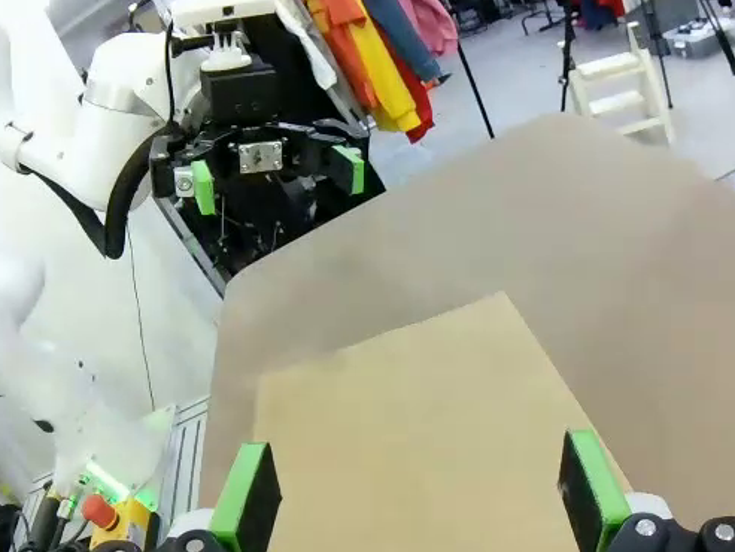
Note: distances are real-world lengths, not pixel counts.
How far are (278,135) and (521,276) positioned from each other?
27.1cm

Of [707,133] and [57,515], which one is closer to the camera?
[57,515]

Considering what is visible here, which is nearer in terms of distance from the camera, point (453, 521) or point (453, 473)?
point (453, 521)

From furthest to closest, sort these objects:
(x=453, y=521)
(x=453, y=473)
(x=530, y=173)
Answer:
1. (x=530, y=173)
2. (x=453, y=473)
3. (x=453, y=521)

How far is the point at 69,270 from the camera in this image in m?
1.592

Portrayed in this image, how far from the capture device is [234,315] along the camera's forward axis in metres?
0.665

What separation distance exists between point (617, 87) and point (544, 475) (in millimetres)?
2840

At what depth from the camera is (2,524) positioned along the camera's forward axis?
2.097ft

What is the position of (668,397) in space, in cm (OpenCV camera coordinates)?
(20.3, 8.2, 32.1)

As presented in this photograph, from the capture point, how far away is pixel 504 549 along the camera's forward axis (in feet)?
0.658

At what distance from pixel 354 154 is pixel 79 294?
1.593 metres

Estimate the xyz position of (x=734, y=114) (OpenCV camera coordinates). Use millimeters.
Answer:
(1775, -814, 2136)

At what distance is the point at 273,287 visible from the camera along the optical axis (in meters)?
0.682

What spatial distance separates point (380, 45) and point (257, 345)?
4.162 feet

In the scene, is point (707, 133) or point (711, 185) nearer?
point (711, 185)

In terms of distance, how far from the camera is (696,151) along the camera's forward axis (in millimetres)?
2019

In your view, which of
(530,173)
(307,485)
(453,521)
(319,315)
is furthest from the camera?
(530,173)

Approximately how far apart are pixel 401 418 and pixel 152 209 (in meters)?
1.777

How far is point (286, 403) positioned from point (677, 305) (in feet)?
1.015

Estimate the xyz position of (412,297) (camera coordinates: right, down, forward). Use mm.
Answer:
(45, 22, 545)

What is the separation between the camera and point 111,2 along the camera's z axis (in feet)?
16.720

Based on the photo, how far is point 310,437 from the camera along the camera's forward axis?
0.993 feet

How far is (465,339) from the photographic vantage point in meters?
0.326
